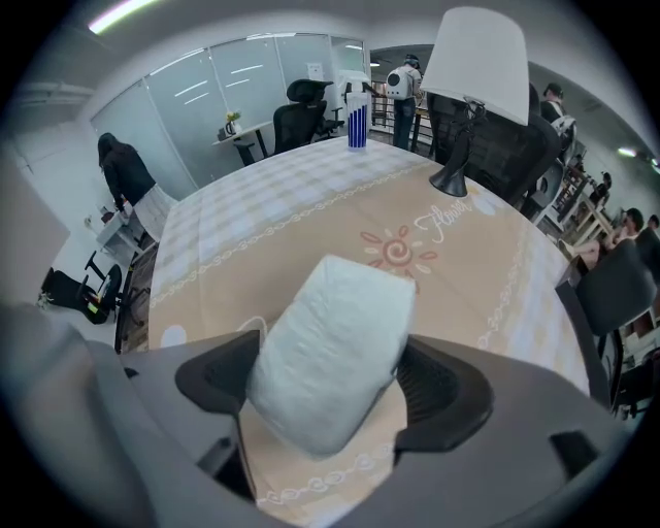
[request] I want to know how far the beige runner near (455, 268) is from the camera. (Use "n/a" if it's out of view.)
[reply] 18.3 centimetres
